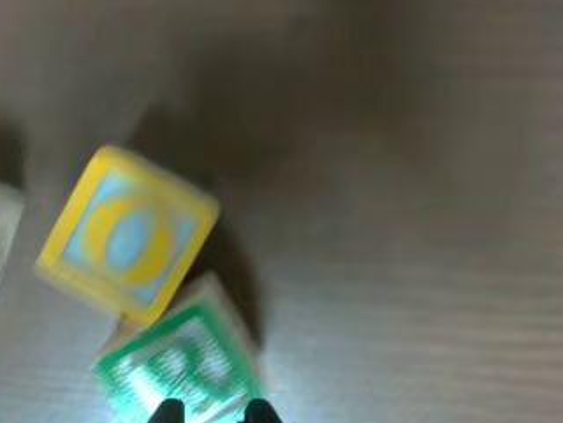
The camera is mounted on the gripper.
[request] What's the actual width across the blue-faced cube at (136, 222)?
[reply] From the image, the width of the blue-faced cube at (136, 222) is estimated at 3.0 cm.
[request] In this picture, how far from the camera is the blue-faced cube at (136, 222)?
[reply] The camera is separated from the blue-faced cube at (136, 222) by 12.4 cm.
